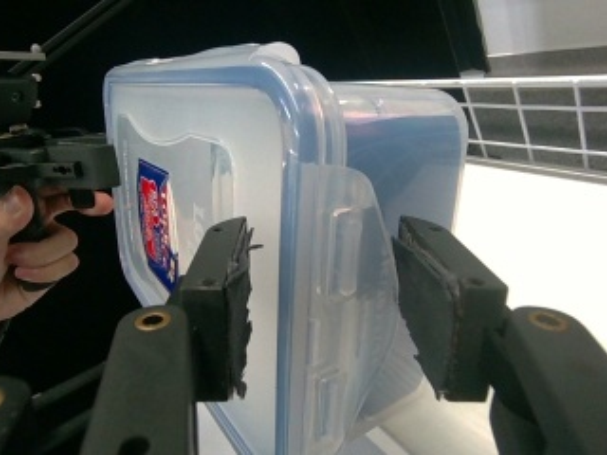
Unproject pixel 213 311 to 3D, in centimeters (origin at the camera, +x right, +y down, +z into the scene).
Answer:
(-1.5, 1.4, 7.0)

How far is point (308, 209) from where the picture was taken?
0.307ft

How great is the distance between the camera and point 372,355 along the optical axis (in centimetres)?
12.8

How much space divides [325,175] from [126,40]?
1.179 m

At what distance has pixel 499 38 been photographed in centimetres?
172.0

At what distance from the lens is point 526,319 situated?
0.069m

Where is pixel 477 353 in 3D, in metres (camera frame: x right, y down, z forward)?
(0.031, 0.022, 0.074)

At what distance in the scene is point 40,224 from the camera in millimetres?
267

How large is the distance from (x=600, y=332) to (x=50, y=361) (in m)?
1.350

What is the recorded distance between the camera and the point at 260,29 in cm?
125.9

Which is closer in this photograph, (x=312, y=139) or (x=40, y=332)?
(x=312, y=139)

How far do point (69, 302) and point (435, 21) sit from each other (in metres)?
1.337

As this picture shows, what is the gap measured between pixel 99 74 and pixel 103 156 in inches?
39.70

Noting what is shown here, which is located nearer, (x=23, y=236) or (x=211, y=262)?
(x=211, y=262)

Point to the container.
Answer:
(266,171)

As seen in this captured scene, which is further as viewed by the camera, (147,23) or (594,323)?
(147,23)

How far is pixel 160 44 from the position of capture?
3.649 feet

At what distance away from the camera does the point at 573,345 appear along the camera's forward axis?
2.45 inches
